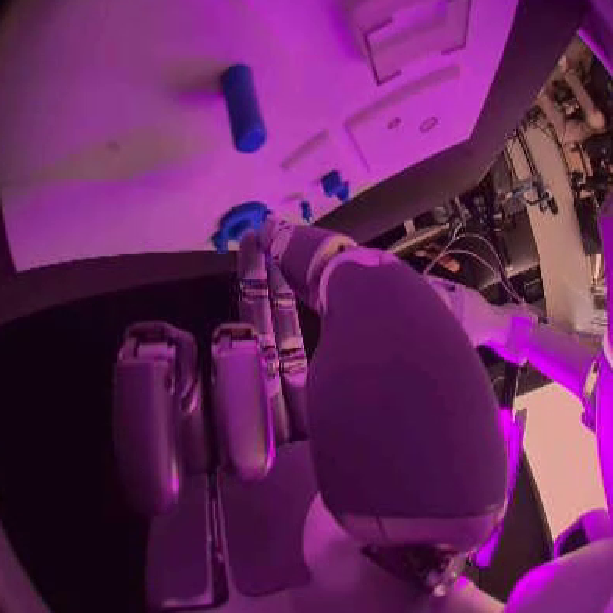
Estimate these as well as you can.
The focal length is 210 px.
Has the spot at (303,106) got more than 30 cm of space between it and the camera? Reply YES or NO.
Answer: NO
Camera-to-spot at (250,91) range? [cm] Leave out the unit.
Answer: 8.2
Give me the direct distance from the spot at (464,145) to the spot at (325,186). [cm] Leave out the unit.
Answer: 24.3
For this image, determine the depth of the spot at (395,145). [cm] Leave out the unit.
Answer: 19.9
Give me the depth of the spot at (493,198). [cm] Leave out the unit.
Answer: 45.1
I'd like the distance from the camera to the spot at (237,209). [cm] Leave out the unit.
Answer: 21.3
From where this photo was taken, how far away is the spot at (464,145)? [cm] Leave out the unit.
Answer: 23.4
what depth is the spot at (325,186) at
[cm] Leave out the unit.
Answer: 21.5
